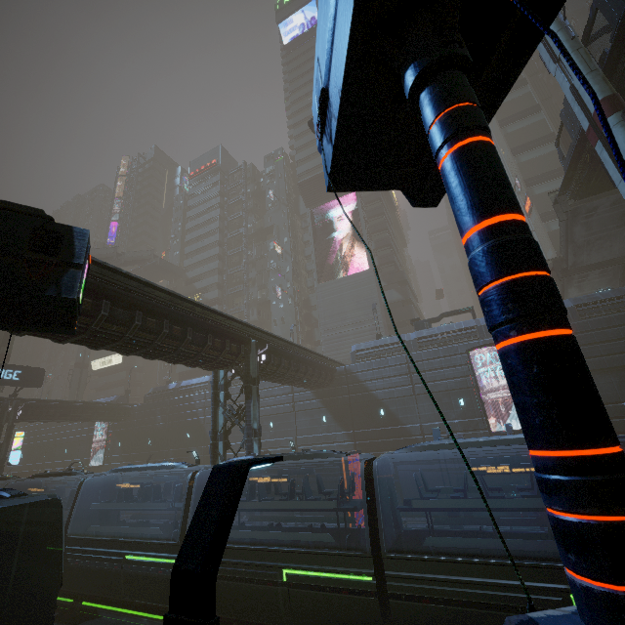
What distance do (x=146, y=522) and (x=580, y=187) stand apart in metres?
34.5

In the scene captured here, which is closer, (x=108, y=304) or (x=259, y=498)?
(x=108, y=304)

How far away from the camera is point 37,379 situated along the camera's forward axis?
31844mm

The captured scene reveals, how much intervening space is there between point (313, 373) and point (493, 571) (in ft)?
61.4

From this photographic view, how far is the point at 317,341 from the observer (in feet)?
162

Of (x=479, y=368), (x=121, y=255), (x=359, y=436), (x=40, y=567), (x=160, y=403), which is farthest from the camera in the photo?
(x=121, y=255)

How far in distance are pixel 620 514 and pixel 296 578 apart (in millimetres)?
12954

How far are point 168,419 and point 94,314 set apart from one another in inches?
1259

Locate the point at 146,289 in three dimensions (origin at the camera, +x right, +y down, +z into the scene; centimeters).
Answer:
(-690, -96, 1303)

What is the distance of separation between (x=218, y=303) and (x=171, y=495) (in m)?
41.5

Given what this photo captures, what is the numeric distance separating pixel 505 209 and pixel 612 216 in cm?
3304

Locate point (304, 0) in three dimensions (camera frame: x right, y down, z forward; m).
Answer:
(-1.66, -62.28, 62.38)

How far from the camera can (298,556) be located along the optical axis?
1083 centimetres

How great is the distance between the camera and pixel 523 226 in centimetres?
131

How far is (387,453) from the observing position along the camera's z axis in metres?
26.6

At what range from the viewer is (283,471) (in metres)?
14.5

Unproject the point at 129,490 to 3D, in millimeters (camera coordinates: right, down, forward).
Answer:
(-9485, 9232, 16188)

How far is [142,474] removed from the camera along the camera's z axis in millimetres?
38156

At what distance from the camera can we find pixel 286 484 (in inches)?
1179

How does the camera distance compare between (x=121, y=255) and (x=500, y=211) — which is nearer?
(x=500, y=211)

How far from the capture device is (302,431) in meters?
30.8

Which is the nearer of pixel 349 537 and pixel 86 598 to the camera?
pixel 349 537

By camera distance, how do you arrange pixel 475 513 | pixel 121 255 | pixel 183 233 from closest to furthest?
1. pixel 475 513
2. pixel 121 255
3. pixel 183 233
